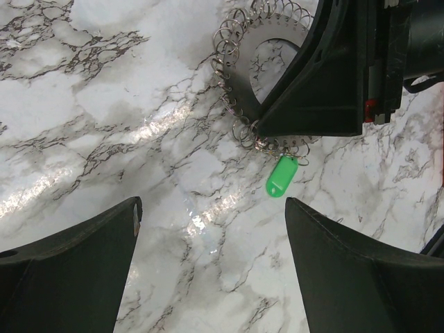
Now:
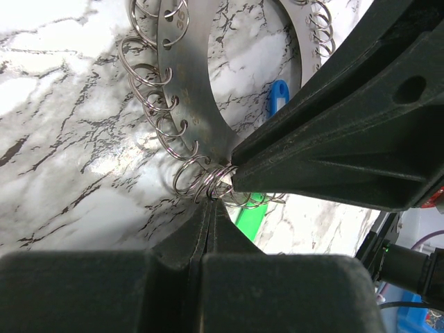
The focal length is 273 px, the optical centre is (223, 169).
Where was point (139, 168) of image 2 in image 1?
[217, 141]
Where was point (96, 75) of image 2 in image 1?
[197, 99]
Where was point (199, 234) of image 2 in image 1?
on the gripper
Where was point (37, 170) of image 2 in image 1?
[176, 137]
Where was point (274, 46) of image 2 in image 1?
hidden
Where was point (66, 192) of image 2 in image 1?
[187, 148]
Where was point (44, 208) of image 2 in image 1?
[178, 154]
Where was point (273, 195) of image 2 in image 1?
[308, 168]
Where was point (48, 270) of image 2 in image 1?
on the gripper
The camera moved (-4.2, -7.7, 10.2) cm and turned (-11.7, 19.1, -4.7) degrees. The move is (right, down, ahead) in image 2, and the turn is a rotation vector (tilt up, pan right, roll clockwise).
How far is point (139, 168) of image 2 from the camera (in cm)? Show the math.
Match in image 1: (217, 141)
Lens distortion: small
Without the rotation = (217, 141) rotated by (11.7, -19.1, 4.7) degrees = (124, 74)
Parallax in y = 74 - 168 = -94 px
Pixels from centre = 74 - 169 = -95 px
Depth = (focal length * move down - pixels from centre * move ahead) / parallax = (273 * (-7.7) - (-95) * 10.2) / (-94) = (-2102.1 - (-969)) / (-94) = -1133.1 / (-94) = 12.1 cm
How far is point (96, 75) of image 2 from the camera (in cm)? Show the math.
Match in image 1: (197, 99)
Lens distortion: small
Without the rotation = (197, 99) rotated by (11.7, -19.1, 4.7) degrees = (101, 18)
Parallax in y = 18 - 75 = -57 px
Pixels from centre = 18 - 169 = -151 px
Depth = (focal length * move down - pixels from centre * move ahead) / parallax = (273 * (-7.7) - (-151) * 10.2) / (-57) = (-2102.1 - (-1540.2)) / (-57) = -561.9 / (-57) = 9.9 cm
